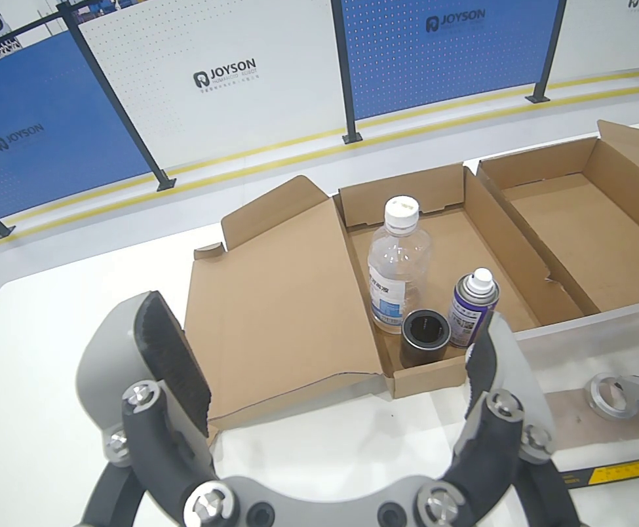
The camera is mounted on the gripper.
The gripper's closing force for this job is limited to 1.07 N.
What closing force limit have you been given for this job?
1.07 N

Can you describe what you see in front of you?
Beyond my two gripper fingers, a white table holds open cardboard boxes, one containing a clear bottle, a small spray can and a dark cylinder, with blue and white Joyson panels behind.

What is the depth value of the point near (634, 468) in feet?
0.8

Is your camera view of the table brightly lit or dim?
Brightly lit

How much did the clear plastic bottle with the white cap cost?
Can't tell from the photo

